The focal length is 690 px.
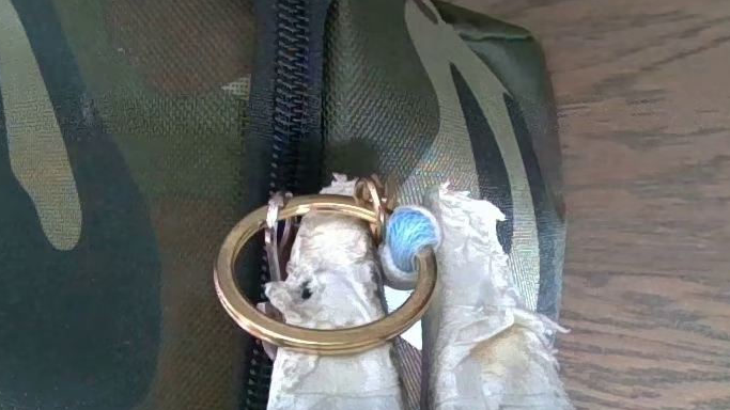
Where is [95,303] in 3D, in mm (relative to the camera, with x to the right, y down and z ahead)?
(-62, 23, 156)

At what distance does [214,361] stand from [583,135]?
0.181m

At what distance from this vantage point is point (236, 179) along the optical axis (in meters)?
0.142

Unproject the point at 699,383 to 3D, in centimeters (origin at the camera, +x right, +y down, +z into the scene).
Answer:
(11.5, 6.2, 23.9)

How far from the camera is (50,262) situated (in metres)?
0.165

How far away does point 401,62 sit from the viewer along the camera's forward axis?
0.518ft

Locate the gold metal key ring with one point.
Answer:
(325, 270)

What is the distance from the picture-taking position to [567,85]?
0.272m

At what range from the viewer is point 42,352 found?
165mm

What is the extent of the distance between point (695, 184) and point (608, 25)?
2.64 inches

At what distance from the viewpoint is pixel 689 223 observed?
243mm

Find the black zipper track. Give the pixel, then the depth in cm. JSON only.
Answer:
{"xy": [284, 77], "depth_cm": 13.8}

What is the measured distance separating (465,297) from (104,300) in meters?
0.093

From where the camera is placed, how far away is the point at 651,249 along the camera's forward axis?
0.250 meters

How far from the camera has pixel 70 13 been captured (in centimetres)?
16.5

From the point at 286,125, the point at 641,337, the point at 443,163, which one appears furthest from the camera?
the point at 641,337

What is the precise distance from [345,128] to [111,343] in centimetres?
7.1

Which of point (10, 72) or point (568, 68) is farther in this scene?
point (568, 68)

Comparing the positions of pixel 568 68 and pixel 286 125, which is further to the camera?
pixel 568 68
